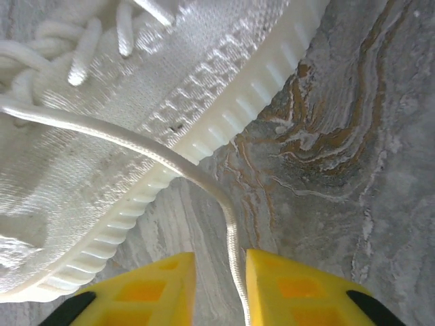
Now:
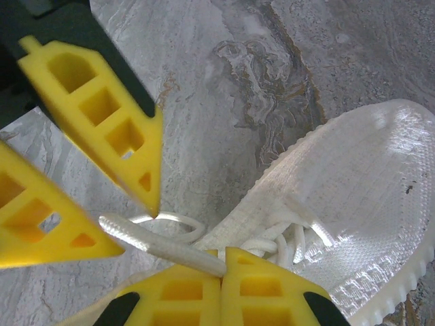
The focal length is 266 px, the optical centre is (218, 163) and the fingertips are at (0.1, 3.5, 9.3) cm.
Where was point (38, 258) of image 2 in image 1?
out of view
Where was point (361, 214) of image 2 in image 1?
out of view
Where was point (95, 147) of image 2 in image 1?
out of view
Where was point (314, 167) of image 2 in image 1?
out of view
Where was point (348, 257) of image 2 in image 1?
[195, 35]
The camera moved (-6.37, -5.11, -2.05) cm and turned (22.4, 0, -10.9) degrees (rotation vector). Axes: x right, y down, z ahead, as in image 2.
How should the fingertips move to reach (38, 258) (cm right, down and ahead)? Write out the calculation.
Same point in image 1: out of view, so can't triangulate
Estimated depth: about 7.4 cm
Right of the camera = (x - centre x) * depth / focal length = (38 - 218) * 7.4 / 266 = -5.0 cm
Down from the camera = (y - centre y) * depth / focal length = (258 - 163) * 7.4 / 266 = 2.6 cm
From the fingertips = (right, down, depth) - fingertips = (-5.0, 2.6, 7.4) - (0.1, 3.5, 9.3) = (-5.1, -0.9, -1.9) cm
Between the fingers? no
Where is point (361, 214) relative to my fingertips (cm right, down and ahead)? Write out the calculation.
Same point in image 1: out of view, so can't triangulate
Estimated depth: about 13.3 cm
Right of the camera = (x - centre x) * depth / focal length = (361 - 218) * 13.3 / 266 = 7.2 cm
Down from the camera = (y - centre y) * depth / focal length = (214 - 163) * 13.3 / 266 = 2.6 cm
From the fingertips = (right, down, depth) - fingertips = (7.2, 2.6, 13.3) - (0.1, 3.5, 9.3) = (7.1, -0.9, 4.0) cm
Between the fingers? no
